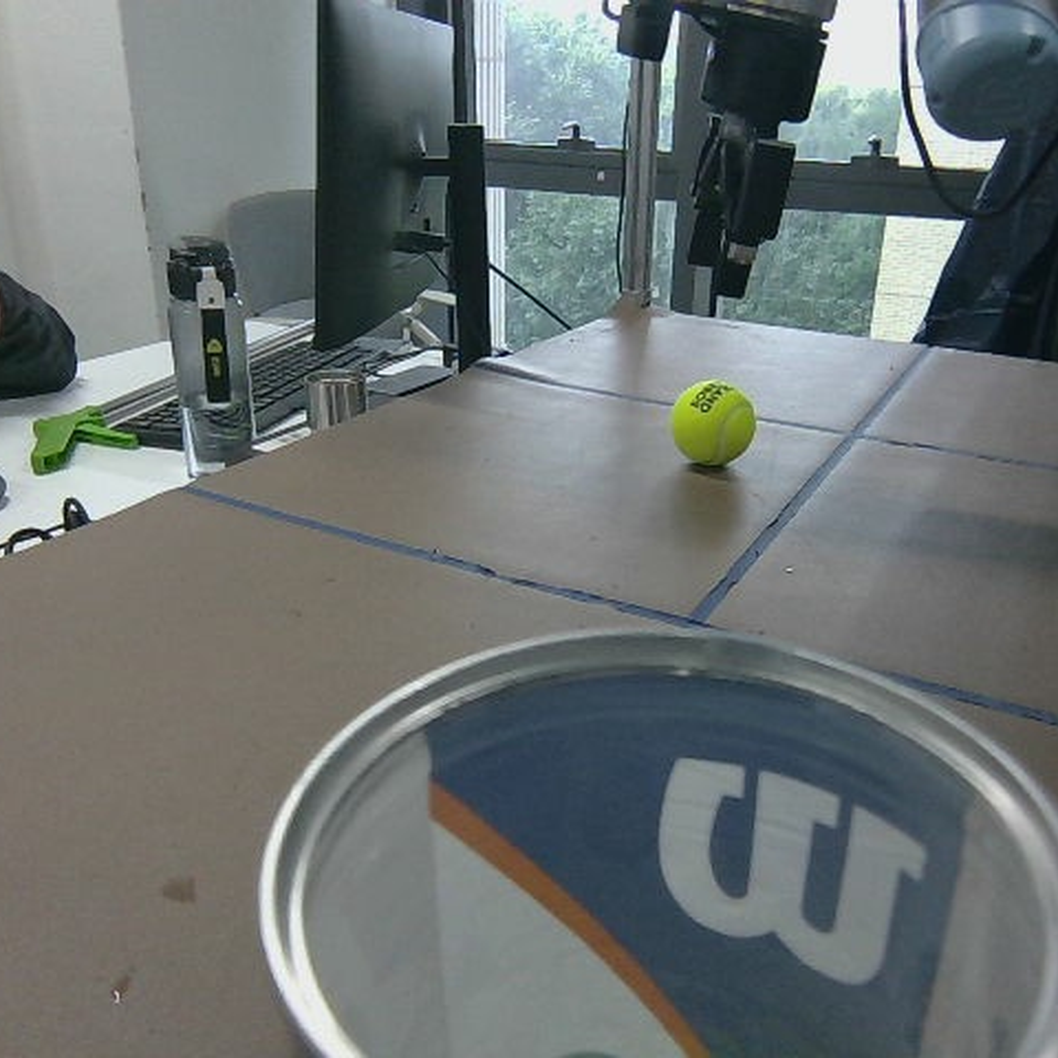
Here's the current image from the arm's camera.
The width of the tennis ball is 6.6 cm.
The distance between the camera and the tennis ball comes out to 78.3 cm.
